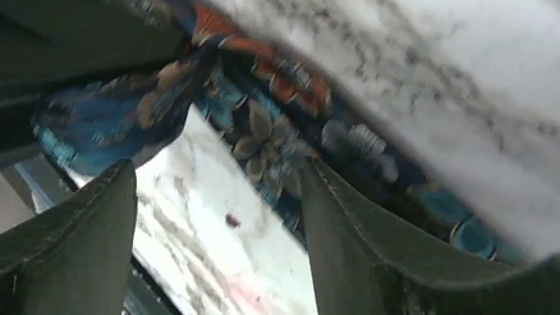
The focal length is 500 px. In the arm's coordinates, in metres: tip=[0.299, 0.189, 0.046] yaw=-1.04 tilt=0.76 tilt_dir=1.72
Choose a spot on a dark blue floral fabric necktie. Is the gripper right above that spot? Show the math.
Dark blue floral fabric necktie: at (274, 109)
Where the gripper would land: (271, 128)
Offset right in the image ≈ 0.000 m
Offset up in the image ≈ 0.006 m
Image right, in the arm's axes = (cos(yaw), sin(yaw)) = (cos(-1.04), sin(-1.04)) = (0.506, -0.862)
Image up, in the arm's axes = (-sin(yaw), cos(yaw)) = (0.862, 0.506)
Move = offset right × image right + offset up × image up = 0.000 × (0.506, -0.862) + 0.006 × (0.862, 0.506) = (0.005, 0.003) m
Goal = tip + move = (0.299, 0.189) + (0.005, 0.003) = (0.304, 0.192) m
Length of the move = √(0.005² + 0.003²) = 0.006 m
Lined up (within 0.02 m)? 0.006 < 0.02, so yes
